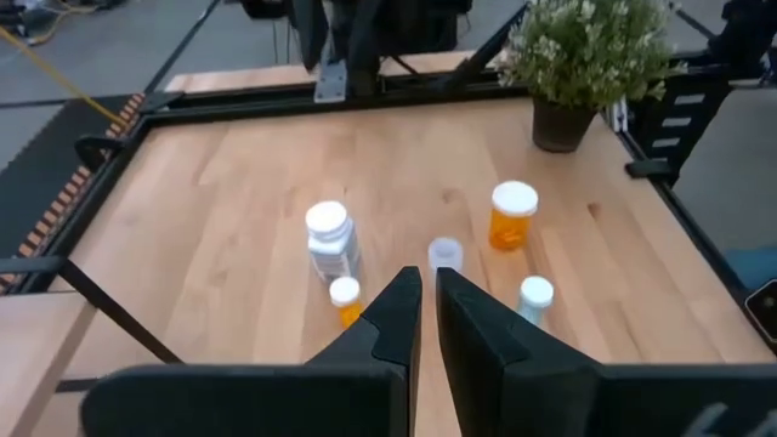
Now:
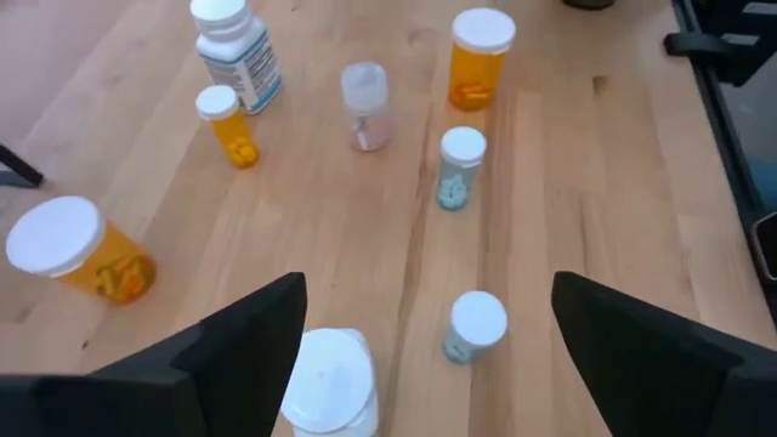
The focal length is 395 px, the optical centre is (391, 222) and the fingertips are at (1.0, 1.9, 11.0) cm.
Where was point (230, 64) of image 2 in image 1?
[336, 256]
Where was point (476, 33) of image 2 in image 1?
[511, 203]
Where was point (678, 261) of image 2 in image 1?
[703, 337]
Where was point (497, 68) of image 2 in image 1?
[527, 221]
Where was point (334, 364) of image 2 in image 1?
out of view
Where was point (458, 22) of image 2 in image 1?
[496, 196]
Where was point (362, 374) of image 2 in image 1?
out of view
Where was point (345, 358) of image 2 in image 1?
out of view
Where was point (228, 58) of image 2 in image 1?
[335, 252]
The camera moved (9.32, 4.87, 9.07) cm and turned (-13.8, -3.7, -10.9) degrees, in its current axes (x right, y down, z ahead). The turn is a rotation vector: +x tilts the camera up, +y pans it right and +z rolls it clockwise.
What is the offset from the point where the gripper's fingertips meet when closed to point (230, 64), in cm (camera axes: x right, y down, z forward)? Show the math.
Same point in image 1: (336, 256)
Lens distortion: small
Without the rotation = (336, 256) rotated by (13.8, 3.7, 10.9) degrees = (365, 152)
Parallax in x = 365 - 230 = 135 px
Pixels from centre = 365 - 391 = -26 px
Depth = (focal length * move right - pixels from centre * move ahead) / parallax = (395 * 9.32 - (-26) * 9.07) / 135 = (3681.4 - (-235.82)) / 135 = 3917.22 / 135 = 29.0 cm
Right of the camera ≈ -12.0 cm
Down from the camera ≈ -11.7 cm
From the fingertips = (right, down, depth) - fingertips = (-12.0, -11.7, 29.0) - (1.0, 1.9, 11.0) = (-13.0, -13.6, 18.0) cm
Between the fingers? no
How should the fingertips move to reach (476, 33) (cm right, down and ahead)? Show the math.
Same point in image 1: (511, 203)
Lens distortion: small
Without the rotation = (511, 203) rotated by (13.8, 3.7, 10.9) degrees = (555, 131)
Parallax in y = 131 - 33 = 98 px
Pixels from centre = 131 - 222 = -91 px
Depth = (focal length * move down - pixels from centre * move ahead) / parallax = (395 * 4.87 - (-91) * 9.07) / 98 = (1923.65 - (-825.37)) / 98 = 2749.02 / 98 = 28.1 cm
Right of the camera = (x - centre x) * depth / focal length = (476 - 391) * 28.1 / 395 = 6.0 cm
Down from the camera = (y - centre y) * depth / focal length = (33 - 222) * 28.1 / 395 = -13.4 cm
From the fingertips = (right, down, depth) - fingertips = (6.0, -13.4, 28.1) - (1.0, 1.9, 11.0) = (5.0, -15.3, 17.1) cm
Between the fingers? no
